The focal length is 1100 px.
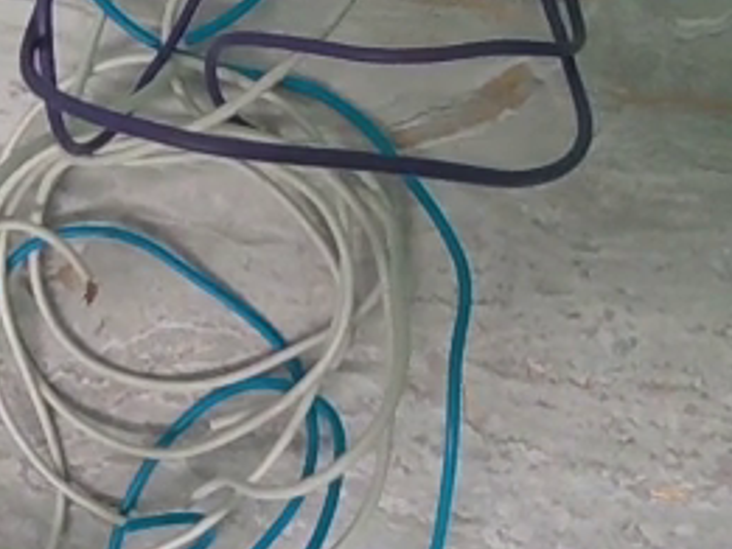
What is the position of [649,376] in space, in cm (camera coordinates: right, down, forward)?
(4.2, 1.5, 17.0)

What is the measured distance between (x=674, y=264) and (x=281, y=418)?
0.224 ft

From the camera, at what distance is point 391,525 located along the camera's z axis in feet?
0.601

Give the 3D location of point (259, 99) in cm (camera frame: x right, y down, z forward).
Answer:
(-1.8, -2.9, 18.2)

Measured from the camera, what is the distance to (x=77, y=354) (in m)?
0.193

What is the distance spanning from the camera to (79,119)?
187 millimetres

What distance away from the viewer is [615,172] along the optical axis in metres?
0.168

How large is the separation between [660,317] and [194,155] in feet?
0.261

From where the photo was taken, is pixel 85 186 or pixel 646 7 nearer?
pixel 646 7

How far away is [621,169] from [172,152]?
0.242 feet

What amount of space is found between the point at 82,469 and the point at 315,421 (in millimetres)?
47

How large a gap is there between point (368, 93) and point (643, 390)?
63mm

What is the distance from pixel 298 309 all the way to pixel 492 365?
0.033 metres

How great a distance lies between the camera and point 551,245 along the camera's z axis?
0.172 m

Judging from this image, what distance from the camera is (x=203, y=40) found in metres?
0.184

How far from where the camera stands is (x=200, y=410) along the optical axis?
0.620 feet

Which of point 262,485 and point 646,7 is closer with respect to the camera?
point 646,7

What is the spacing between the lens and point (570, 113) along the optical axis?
0.169 metres

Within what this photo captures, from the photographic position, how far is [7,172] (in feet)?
0.643

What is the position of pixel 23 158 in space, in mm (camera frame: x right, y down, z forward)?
(-62, -21, 195)
